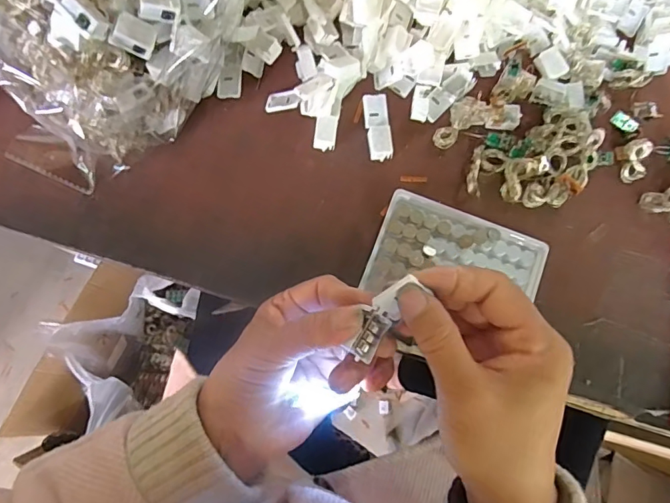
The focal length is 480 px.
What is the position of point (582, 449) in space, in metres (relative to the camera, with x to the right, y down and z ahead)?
(0.263, 0.210, 0.510)

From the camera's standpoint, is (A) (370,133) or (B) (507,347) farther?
(A) (370,133)

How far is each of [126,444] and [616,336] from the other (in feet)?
1.17

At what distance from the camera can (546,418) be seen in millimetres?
225

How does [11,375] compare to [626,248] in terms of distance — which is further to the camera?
[11,375]

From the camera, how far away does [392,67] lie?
407mm

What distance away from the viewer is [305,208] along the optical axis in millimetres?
390

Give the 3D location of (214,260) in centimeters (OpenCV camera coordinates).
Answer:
(-9.5, 0.7, 37.9)

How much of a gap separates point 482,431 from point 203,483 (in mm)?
154

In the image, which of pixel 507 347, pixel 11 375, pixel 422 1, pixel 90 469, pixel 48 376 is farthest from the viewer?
pixel 11 375

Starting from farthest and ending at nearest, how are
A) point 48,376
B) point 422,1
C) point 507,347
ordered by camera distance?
point 48,376, point 422,1, point 507,347

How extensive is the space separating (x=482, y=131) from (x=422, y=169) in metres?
0.06

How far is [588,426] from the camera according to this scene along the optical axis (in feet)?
1.69

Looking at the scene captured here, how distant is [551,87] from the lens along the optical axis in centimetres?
41.1

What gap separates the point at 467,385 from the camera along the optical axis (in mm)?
222

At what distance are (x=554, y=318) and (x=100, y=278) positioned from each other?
2.281 feet

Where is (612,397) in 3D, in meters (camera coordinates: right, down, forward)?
(0.211, 0.111, 0.364)

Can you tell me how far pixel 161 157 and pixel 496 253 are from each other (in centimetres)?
27.7

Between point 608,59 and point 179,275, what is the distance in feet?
1.34

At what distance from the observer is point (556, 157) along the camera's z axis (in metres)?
0.39

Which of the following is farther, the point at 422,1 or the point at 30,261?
the point at 30,261

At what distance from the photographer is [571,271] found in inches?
15.17

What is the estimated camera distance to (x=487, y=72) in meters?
0.42
